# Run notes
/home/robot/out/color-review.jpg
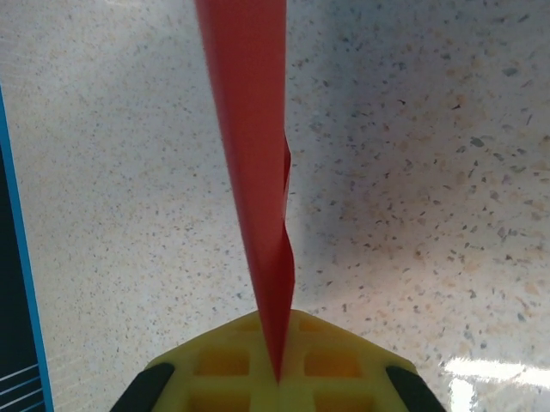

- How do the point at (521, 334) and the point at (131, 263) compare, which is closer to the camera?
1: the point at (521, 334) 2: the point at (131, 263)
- 1
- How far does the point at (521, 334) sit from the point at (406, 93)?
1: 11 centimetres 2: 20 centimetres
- 1
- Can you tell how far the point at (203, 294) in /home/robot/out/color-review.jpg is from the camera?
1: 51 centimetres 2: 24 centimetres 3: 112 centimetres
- 2
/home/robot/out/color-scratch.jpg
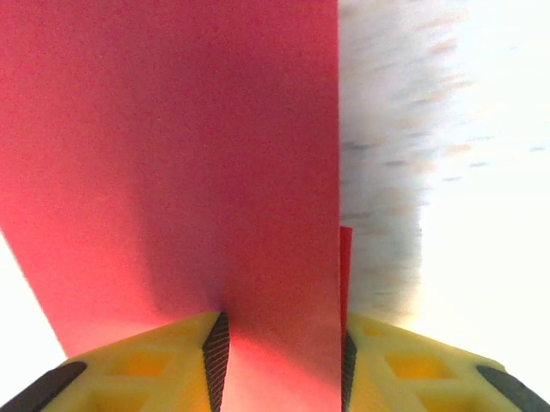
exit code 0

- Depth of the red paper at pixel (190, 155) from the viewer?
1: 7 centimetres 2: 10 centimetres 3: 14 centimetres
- 1
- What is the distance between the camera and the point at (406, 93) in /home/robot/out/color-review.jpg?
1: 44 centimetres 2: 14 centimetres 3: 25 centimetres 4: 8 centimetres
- 2
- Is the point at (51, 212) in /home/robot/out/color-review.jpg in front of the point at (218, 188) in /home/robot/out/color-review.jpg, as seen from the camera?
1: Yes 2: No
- 2
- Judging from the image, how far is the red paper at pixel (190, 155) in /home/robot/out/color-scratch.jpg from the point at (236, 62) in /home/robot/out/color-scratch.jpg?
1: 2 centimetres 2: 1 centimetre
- 1
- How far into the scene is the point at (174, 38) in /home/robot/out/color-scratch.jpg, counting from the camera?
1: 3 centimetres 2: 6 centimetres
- 2
